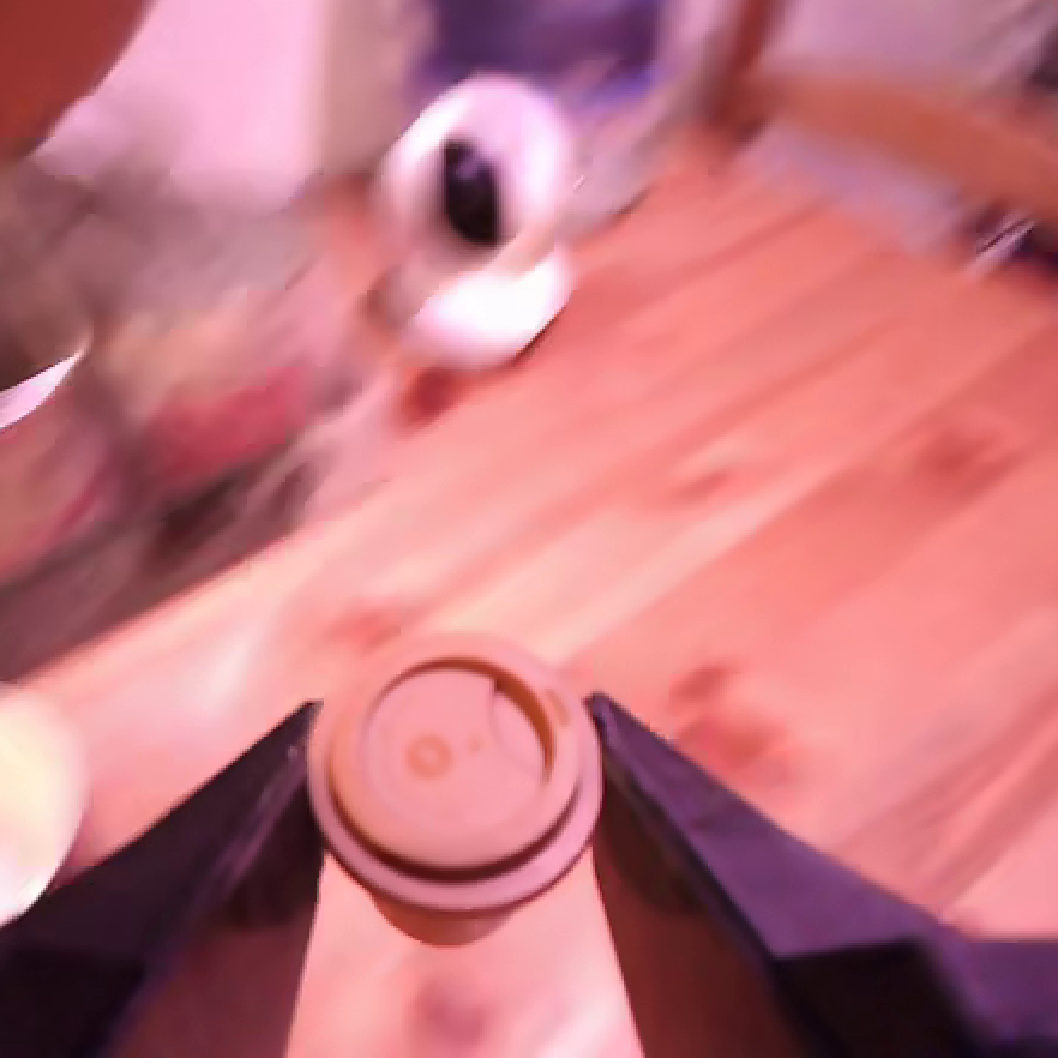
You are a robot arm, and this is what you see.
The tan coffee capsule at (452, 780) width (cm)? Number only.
2.8
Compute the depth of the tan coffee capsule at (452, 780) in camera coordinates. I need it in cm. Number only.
10.6
